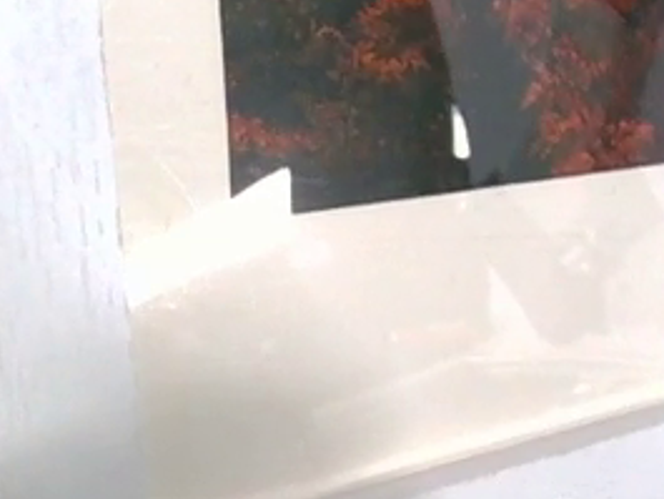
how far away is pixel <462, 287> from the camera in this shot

about 0.182 m

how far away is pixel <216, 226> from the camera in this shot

about 0.156 m

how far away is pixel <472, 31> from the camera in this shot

about 0.176 m

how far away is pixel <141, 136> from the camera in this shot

about 0.148 m

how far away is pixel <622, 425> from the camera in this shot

about 0.203 m

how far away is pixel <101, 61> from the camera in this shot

about 0.139 m

